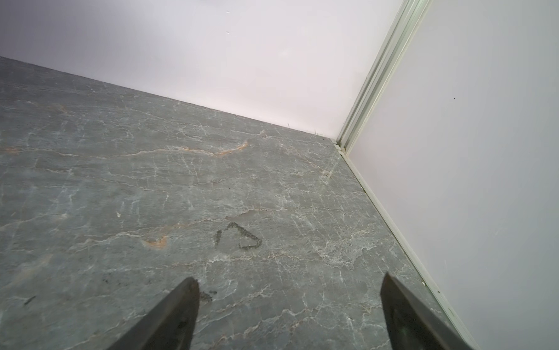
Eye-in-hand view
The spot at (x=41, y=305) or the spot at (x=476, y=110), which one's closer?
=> The spot at (x=41, y=305).
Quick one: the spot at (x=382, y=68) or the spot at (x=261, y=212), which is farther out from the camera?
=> The spot at (x=382, y=68).
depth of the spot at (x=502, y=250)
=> 243 mm.
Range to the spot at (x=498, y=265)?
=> 244 mm.
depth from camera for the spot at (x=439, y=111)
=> 338 mm.
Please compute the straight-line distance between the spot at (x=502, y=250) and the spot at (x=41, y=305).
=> 432 mm.
